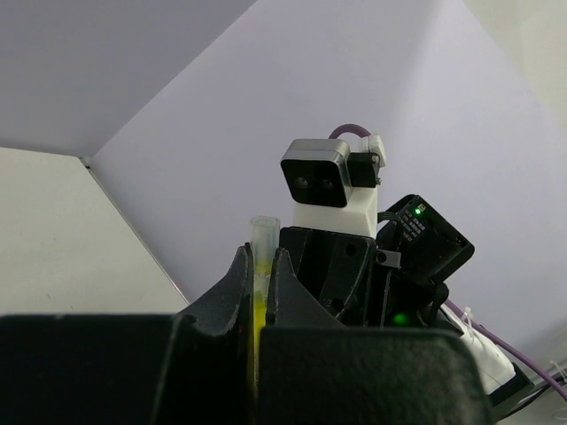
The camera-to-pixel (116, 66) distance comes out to 65.5 centimetres.
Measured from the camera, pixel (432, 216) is 26.1 centimetres away.
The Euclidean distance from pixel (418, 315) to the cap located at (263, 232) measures 21.7 centimetres.
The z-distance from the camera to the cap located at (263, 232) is 14.2 centimetres.
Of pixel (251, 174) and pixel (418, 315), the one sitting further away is pixel (251, 174).
